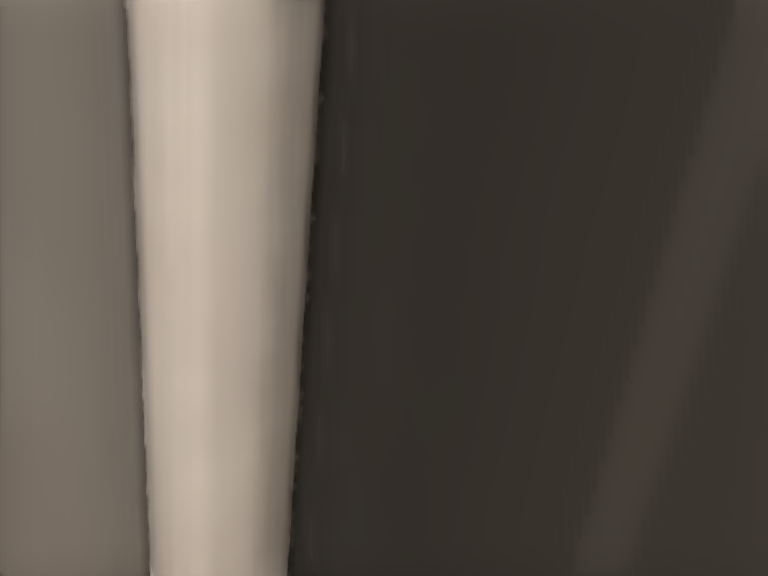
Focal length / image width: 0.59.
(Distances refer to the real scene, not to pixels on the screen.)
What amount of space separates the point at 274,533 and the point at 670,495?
437mm

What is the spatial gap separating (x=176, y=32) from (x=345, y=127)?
0.134 m

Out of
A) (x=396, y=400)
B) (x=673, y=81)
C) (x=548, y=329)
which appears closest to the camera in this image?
(x=673, y=81)

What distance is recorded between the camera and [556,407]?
0.094m

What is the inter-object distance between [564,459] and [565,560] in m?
0.020

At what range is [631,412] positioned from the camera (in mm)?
77

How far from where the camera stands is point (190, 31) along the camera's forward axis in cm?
29.3

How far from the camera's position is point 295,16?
30.9 cm

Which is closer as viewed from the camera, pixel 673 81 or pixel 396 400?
pixel 673 81

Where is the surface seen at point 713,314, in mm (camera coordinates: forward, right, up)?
(64, 46, -4)

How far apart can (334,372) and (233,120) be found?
0.184 metres

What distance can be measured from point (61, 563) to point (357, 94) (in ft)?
0.779

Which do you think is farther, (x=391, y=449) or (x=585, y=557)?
(x=391, y=449)

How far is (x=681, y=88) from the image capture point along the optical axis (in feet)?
0.227

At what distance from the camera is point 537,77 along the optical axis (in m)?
0.101

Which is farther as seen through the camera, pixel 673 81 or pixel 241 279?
pixel 241 279

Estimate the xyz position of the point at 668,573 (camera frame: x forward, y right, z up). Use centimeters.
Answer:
(7.0, 4.3, -4.3)

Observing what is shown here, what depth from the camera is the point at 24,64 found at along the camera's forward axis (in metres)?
0.138

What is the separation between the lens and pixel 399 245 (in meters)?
0.178

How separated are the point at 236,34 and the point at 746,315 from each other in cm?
32.7

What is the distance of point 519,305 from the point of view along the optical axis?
10.6cm

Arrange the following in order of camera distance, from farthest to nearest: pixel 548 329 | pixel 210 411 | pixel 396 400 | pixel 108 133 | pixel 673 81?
1. pixel 210 411
2. pixel 108 133
3. pixel 396 400
4. pixel 548 329
5. pixel 673 81

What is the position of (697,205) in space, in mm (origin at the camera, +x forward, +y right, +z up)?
(67, 45, 12)
